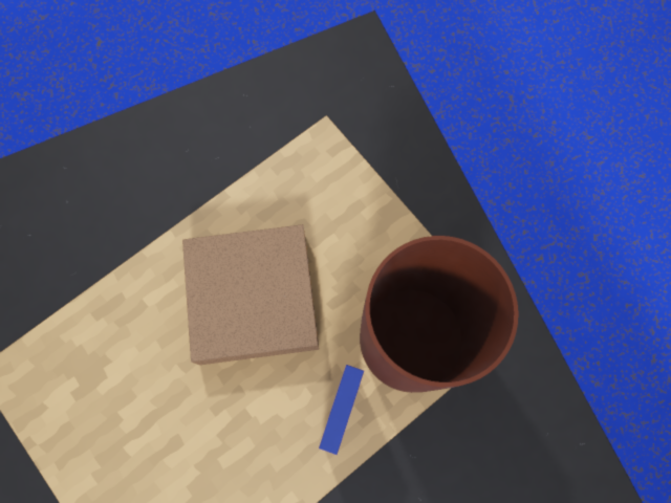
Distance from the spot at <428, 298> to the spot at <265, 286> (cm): 20.7
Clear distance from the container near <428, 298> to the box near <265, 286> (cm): 5.0
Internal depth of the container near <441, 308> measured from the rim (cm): 22.3
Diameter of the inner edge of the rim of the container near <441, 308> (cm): 13.0
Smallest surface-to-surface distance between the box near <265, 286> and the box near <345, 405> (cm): 4.3
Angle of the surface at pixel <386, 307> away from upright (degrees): 90
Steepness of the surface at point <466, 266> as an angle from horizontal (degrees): 90
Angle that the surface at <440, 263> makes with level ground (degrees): 89
